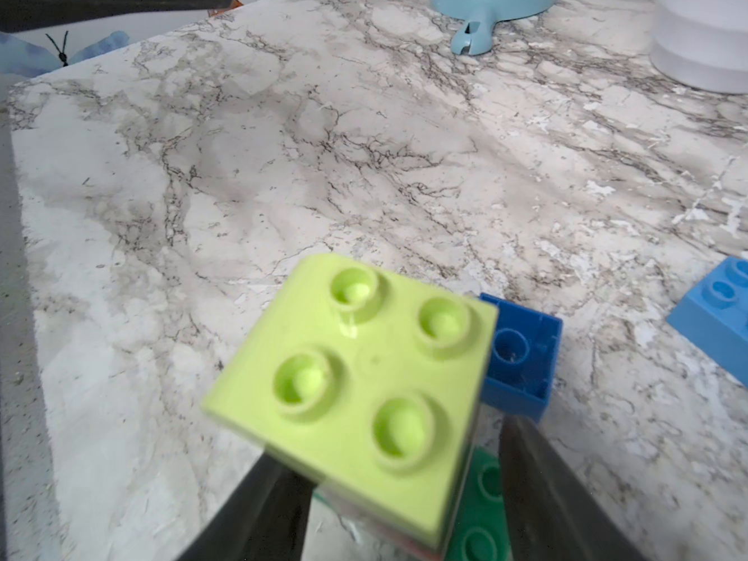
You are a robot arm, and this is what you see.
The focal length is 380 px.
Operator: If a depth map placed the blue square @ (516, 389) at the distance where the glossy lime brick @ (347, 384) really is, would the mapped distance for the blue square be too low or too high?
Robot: too low
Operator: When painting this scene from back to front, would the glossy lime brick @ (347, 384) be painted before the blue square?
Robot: no
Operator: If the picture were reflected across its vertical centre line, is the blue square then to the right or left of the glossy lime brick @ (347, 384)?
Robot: left
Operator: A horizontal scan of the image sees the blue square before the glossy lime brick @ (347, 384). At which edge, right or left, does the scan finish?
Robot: left
